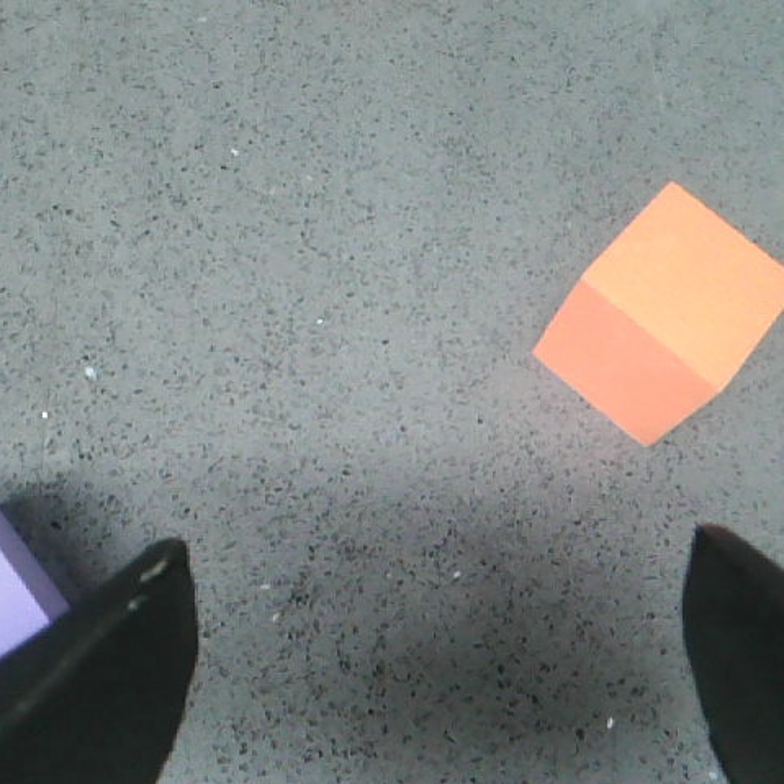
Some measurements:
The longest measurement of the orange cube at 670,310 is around 8.3 cm.
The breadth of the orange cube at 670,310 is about 5.9 cm.
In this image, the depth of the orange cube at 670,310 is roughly 27.4 cm.
